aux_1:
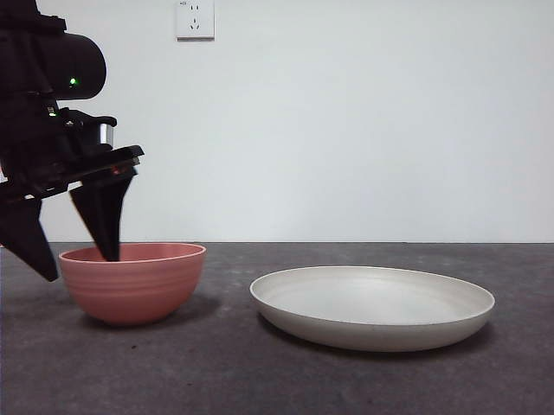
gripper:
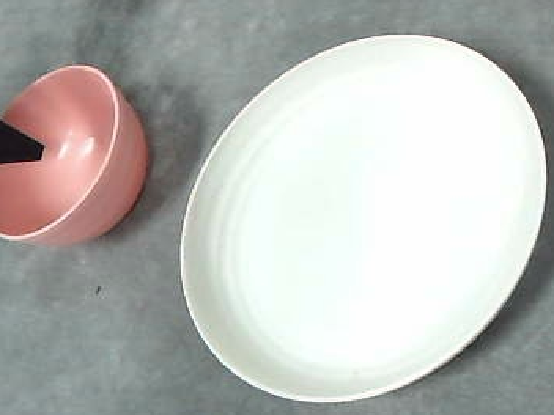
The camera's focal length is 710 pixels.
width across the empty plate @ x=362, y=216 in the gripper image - 7.8 in
